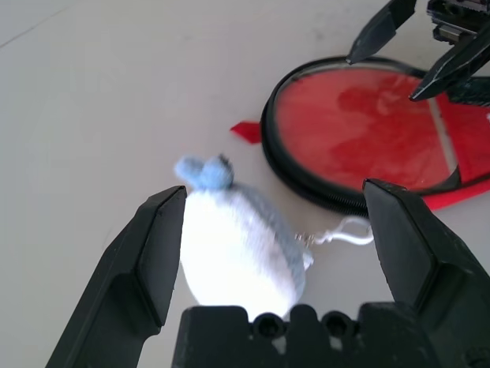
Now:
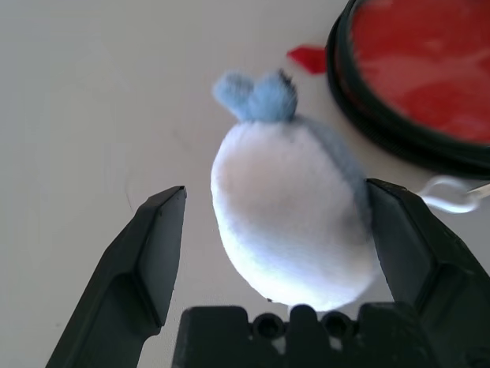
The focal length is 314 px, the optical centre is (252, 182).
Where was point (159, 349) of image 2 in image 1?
out of view
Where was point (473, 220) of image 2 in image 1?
hidden
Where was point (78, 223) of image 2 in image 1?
[52, 285]
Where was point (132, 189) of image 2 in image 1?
[102, 249]
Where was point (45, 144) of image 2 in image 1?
[17, 215]
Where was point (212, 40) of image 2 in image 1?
[167, 118]
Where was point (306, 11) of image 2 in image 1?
[243, 93]
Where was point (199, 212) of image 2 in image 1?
hidden
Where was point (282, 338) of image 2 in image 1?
on the gripper
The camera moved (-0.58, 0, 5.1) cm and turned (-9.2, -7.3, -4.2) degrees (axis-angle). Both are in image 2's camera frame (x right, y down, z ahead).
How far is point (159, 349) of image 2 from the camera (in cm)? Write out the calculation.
Match in image 1: out of view, so can't triangulate
Estimated depth: about 17.6 cm
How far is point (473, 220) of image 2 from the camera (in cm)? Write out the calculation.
Match in image 1: hidden, so can't triangulate
Estimated depth: about 19.3 cm
